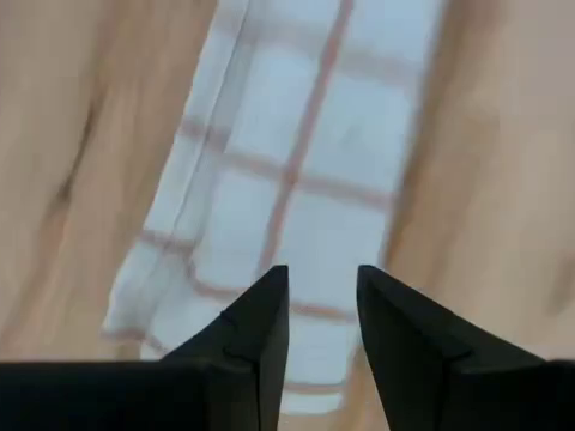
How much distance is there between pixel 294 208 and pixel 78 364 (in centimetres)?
18.9

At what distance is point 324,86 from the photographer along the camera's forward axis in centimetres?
22.6

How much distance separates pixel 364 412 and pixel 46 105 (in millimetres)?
247

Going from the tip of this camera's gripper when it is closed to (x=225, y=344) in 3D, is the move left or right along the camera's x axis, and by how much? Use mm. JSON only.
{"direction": "left", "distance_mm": 21}

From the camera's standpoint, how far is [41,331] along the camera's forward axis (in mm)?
203

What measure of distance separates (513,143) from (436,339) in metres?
0.225

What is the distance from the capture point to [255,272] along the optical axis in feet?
0.714

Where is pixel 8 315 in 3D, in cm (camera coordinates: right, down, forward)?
(-14.5, 5.2, 20.1)

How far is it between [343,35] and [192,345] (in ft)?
0.705

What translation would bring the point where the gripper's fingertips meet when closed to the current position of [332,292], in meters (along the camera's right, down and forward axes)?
(0.015, 0.024, 0.115)

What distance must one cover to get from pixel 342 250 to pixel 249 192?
0.063 m

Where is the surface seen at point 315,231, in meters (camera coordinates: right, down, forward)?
(0.016, 0.009, 0.223)

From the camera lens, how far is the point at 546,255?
0.245 metres

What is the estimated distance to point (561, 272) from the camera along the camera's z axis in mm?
246

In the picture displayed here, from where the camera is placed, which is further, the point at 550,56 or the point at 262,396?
the point at 550,56

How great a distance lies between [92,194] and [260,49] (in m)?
0.123

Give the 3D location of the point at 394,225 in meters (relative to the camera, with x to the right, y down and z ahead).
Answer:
(0.064, 0.006, 0.231)

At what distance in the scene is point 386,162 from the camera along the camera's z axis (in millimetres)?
231

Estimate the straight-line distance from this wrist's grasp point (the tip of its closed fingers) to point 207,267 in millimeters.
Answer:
119

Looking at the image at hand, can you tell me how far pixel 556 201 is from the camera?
9.71 inches

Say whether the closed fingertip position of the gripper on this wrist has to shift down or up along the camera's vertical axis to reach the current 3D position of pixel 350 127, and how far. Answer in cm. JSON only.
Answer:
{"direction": "up", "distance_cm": 7.2}

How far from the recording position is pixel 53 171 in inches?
8.11

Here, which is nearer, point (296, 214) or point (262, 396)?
point (262, 396)

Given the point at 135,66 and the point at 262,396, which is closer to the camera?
the point at 262,396

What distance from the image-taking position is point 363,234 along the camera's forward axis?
0.747 feet
